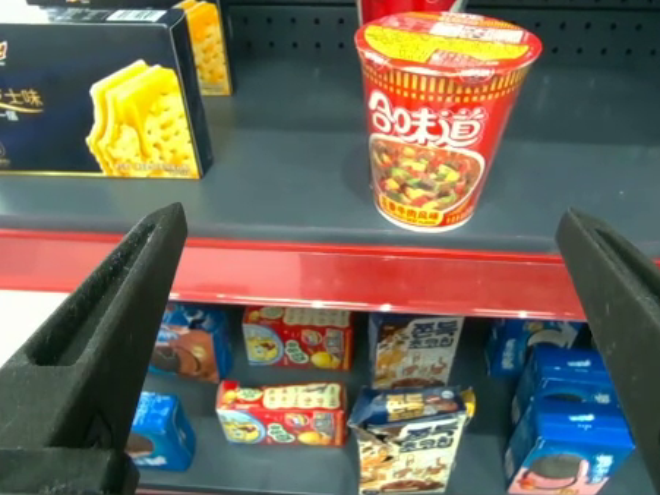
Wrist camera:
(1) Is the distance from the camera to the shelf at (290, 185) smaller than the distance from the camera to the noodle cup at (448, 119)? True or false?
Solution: False.
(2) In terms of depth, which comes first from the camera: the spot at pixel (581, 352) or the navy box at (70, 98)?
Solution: That would be the navy box at (70, 98).
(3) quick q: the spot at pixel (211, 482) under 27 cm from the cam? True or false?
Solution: False.
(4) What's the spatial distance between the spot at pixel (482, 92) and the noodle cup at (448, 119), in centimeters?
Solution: 2.0 cm or so.
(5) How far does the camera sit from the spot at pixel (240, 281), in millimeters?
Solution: 296 mm from the camera.
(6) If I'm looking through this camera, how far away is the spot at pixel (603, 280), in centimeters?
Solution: It's roughly 10.5 cm from the lens.
